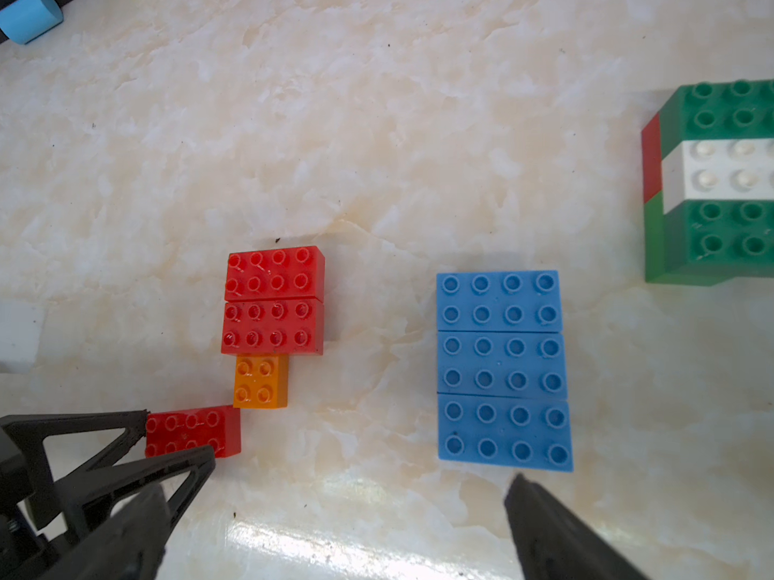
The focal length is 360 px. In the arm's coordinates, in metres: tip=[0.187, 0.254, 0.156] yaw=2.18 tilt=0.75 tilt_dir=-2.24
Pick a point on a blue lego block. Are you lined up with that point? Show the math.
Blue lego block: pixel (510, 300)
Spot straight below the gripper: (403, 449)
Offset right in the picture ≈ 0.065 m
Offset up in the picture ≈ 0.079 m
Picture right, in the arm's axes = (cos(yaw), sin(yaw)) = (cos(2.18), sin(2.18)) = (-0.572, 0.820)
Picture up, in the arm's axes = (-sin(yaw), cos(yaw)) = (-0.820, -0.572)
Move = offset right × picture right + offset up × picture up = 0.065 × (-0.572, 0.820) + 0.079 × (-0.820, -0.572) = (-0.102, 0.008) m
New position = tip + move = (0.187, 0.254) + (-0.102, 0.008) = (0.085, 0.262) m
Distance to move = √((-0.102)² + 0.008²) = 0.102 m
Lined up (within 0.02 m)? 0.102 ≥ 0.02, so no
